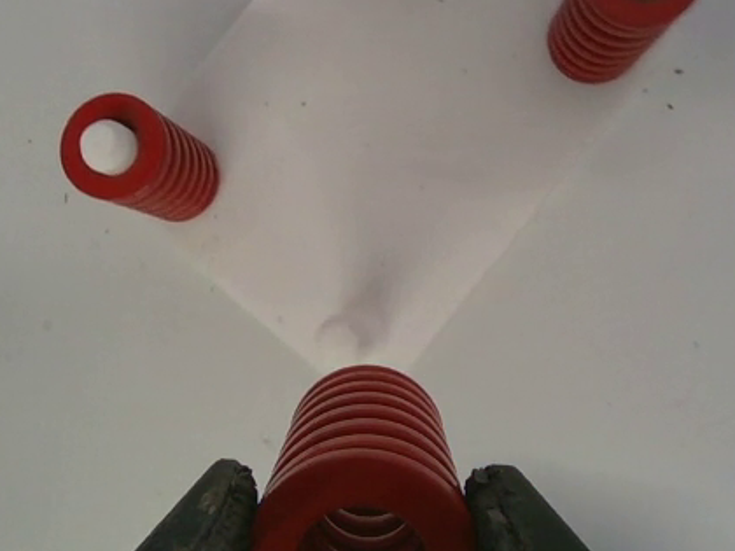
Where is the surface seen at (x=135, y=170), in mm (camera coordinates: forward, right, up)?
(185, -64, 29)

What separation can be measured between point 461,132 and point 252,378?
0.374 feet

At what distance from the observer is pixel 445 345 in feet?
0.795

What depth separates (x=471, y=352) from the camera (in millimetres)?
242

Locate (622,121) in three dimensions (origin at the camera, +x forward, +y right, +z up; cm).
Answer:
(23.9, 8.8, 5.4)

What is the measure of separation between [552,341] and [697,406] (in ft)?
0.176

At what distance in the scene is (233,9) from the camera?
25.2cm

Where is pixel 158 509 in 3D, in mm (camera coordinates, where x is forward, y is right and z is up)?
(246, -76, -85)

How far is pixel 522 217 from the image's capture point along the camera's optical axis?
235 millimetres

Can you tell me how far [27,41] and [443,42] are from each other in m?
0.158

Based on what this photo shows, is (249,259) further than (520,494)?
Yes

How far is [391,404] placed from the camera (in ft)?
0.336

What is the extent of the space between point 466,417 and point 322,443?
0.534 ft

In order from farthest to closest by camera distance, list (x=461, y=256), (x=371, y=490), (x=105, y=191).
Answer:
(x=461, y=256), (x=105, y=191), (x=371, y=490)

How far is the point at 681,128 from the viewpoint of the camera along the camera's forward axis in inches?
9.48

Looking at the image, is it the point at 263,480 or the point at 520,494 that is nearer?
the point at 520,494

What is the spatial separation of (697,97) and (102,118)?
19.7cm

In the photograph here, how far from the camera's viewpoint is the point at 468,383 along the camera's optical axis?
0.242 metres

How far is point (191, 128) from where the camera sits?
248mm

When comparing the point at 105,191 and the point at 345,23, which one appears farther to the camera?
the point at 345,23

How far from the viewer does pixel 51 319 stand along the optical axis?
25.1 centimetres

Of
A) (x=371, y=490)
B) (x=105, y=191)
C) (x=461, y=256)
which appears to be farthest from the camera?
(x=461, y=256)

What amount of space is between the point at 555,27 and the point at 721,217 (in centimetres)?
8.8
